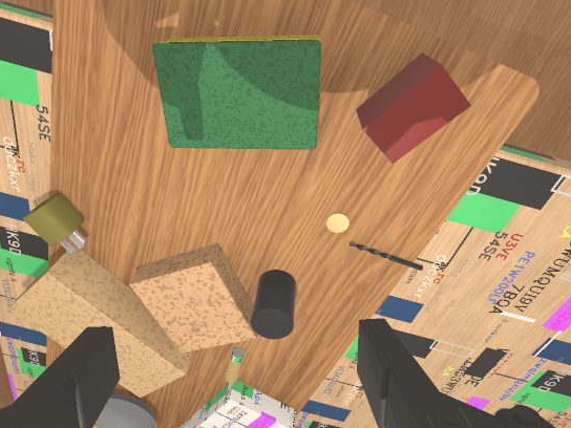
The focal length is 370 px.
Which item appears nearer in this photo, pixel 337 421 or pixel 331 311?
pixel 331 311

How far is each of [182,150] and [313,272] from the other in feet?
0.535

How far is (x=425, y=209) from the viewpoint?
31.1cm

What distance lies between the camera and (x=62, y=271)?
1.083 feet

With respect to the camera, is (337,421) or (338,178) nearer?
(338,178)

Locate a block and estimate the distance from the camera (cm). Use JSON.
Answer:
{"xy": [411, 107], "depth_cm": 22.6}

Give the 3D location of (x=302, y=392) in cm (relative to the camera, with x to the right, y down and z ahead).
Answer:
(2.1, 22.0, 45.1)

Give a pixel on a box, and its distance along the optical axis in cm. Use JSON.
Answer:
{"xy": [196, 299], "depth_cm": 34.1}

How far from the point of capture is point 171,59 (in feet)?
0.762

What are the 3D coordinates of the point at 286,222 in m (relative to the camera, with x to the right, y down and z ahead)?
(0.000, 0.008, 0.327)

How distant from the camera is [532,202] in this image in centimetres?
30.2

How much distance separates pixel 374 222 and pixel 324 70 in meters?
0.131

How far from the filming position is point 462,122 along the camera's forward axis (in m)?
0.273

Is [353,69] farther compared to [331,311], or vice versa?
[331,311]

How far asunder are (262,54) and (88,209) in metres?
0.219

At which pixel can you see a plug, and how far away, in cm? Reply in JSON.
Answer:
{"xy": [57, 222], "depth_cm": 30.8}

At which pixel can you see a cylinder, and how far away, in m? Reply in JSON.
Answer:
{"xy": [274, 304], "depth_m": 0.314}

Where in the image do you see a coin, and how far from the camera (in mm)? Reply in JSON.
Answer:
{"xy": [337, 222], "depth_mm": 321}

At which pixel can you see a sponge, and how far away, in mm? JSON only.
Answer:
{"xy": [240, 91], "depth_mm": 240}

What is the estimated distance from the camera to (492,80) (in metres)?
0.258

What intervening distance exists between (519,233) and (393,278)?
0.108 meters

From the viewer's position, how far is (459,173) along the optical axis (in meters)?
0.293

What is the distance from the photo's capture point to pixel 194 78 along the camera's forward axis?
0.779ft
